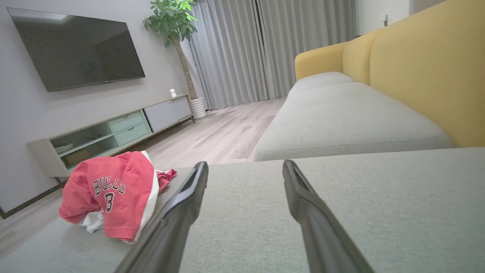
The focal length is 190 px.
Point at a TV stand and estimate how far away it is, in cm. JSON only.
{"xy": [113, 132], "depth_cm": 193.9}
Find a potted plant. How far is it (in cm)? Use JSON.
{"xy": [172, 23], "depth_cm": 280.8}
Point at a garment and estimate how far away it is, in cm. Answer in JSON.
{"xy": [113, 193], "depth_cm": 31.3}
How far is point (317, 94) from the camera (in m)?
1.081
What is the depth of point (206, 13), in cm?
337.4
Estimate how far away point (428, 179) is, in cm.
27.3
